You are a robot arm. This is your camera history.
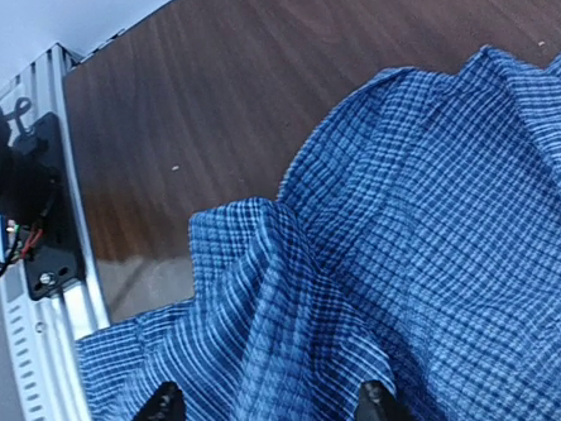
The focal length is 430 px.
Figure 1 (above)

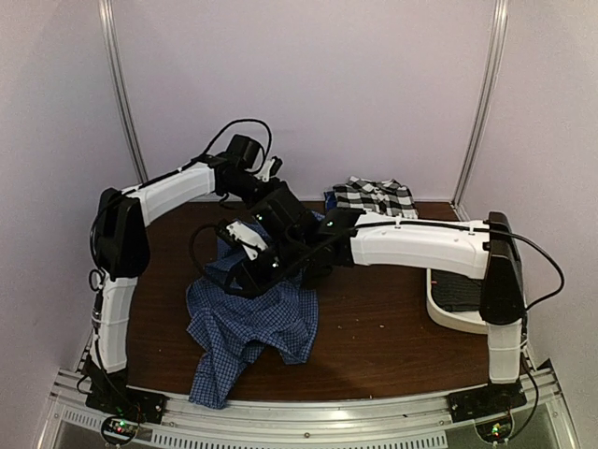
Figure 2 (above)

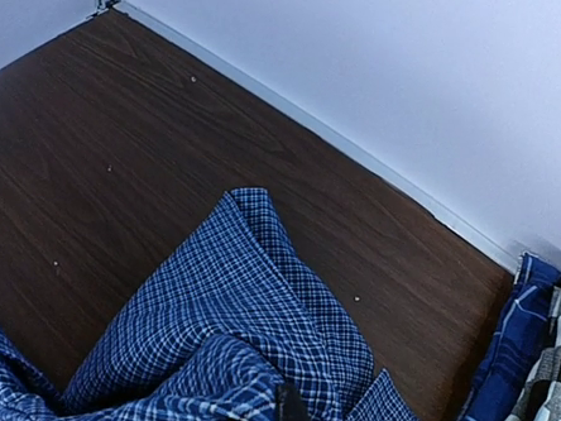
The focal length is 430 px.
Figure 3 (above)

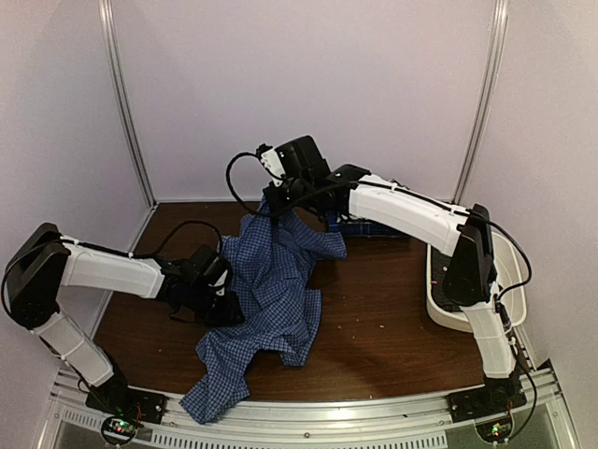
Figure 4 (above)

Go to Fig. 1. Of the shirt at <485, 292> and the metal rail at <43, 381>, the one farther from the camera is the metal rail.
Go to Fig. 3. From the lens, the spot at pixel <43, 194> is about 37cm away.
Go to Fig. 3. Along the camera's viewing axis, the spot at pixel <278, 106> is 50cm out.
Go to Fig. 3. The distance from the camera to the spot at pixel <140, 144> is 42cm.
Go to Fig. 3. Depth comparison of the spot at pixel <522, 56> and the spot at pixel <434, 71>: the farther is the spot at pixel <434, 71>.
